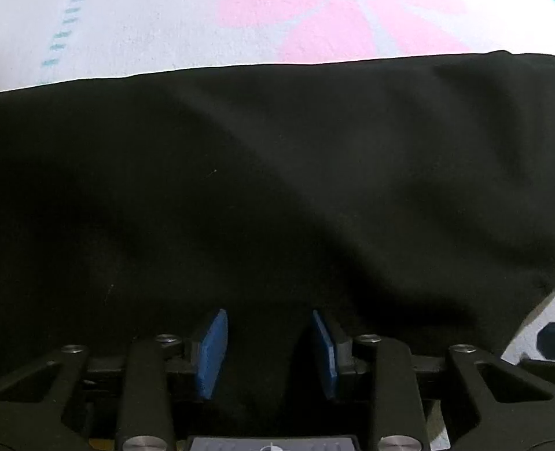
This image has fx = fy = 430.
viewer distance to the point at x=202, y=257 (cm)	16
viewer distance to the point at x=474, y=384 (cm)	7
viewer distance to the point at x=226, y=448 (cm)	6
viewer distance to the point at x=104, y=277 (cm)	15
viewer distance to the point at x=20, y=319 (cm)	13
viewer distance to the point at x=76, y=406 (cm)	8
